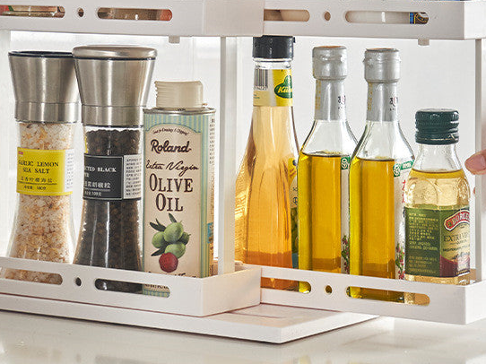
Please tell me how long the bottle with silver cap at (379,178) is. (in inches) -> approximately 8.0 in
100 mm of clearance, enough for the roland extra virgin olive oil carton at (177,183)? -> yep
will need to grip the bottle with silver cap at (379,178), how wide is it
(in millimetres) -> approximately 43 mm
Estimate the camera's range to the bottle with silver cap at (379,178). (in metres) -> approximately 1.468 m
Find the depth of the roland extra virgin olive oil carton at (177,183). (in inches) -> approximately 58.3 in
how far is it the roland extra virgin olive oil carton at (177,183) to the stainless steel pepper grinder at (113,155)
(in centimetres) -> approximately 6.5 cm
